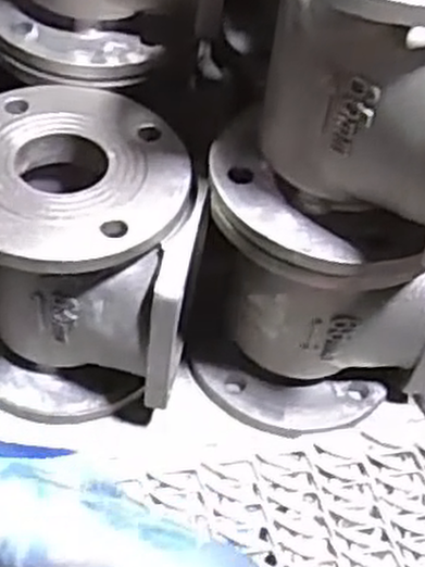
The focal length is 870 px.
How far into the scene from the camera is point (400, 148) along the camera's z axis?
48.1 centimetres

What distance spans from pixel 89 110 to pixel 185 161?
0.277 ft

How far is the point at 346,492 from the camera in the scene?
459 mm

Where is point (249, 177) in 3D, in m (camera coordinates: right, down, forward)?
(0.025, -0.072, 0.588)

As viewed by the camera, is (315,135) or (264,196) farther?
(264,196)

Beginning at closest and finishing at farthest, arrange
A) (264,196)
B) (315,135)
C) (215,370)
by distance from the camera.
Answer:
(315,135) < (264,196) < (215,370)

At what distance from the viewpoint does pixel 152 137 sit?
63.1cm

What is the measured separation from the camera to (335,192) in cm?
54.2

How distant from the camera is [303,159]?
53.7 centimetres

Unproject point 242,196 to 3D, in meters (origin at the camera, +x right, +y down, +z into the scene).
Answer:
(0.020, -0.059, 0.581)

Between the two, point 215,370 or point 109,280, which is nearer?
point 109,280

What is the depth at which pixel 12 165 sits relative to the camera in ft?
1.961

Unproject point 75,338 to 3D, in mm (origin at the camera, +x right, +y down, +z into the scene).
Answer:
(-98, 39, 625)

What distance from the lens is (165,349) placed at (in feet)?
1.994

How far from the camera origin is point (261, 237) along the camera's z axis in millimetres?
562

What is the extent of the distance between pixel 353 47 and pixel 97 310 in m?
0.254

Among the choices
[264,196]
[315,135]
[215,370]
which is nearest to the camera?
[315,135]

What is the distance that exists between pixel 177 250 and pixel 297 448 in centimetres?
17.4

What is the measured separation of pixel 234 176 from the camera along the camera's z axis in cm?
59.0

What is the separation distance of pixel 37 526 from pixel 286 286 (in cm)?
43.0

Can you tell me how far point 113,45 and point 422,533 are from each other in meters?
0.425

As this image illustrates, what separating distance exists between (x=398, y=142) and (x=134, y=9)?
27.1cm

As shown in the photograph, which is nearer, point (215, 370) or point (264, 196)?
point (264, 196)
